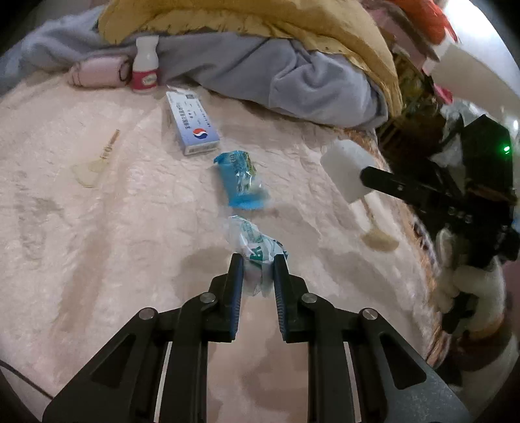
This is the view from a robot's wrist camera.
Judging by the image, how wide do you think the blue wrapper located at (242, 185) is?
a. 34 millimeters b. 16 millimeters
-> a
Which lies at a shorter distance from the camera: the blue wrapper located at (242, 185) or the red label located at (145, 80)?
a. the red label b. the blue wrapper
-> b
